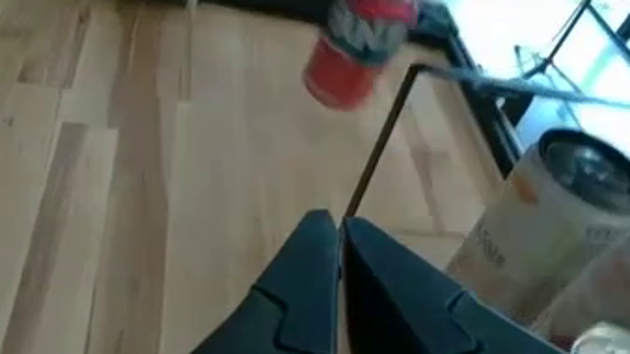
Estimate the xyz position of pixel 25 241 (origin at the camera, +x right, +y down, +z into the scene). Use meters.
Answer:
(-0.190, 0.042, 0.392)

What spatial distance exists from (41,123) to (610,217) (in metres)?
0.400

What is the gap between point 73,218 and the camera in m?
0.414

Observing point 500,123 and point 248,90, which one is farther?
point 500,123

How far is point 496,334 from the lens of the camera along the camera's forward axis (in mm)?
66

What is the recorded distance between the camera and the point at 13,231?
0.393 metres

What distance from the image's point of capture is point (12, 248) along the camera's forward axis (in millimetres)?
385

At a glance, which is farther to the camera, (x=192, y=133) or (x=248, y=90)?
(x=248, y=90)

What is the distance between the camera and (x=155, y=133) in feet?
1.625

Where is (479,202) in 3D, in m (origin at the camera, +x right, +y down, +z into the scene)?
(0.151, 0.022, 0.564)

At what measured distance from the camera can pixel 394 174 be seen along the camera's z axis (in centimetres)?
55.4

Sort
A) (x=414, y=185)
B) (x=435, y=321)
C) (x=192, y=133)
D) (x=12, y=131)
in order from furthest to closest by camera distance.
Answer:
(x=414, y=185) → (x=192, y=133) → (x=12, y=131) → (x=435, y=321)

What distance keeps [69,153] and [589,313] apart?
376mm

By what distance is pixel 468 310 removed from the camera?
0.071 meters

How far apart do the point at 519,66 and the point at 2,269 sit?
2.655m

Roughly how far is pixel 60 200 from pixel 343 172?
0.235 m

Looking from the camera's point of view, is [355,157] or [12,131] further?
[355,157]

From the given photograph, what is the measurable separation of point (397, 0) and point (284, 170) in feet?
0.547

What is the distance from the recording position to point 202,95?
1.799ft

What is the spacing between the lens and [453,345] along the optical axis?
0.063m

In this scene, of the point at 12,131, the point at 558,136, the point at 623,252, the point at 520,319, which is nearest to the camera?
the point at 558,136

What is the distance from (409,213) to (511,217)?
0.234 m

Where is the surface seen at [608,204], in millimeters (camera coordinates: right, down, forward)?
(127, 11, 266)
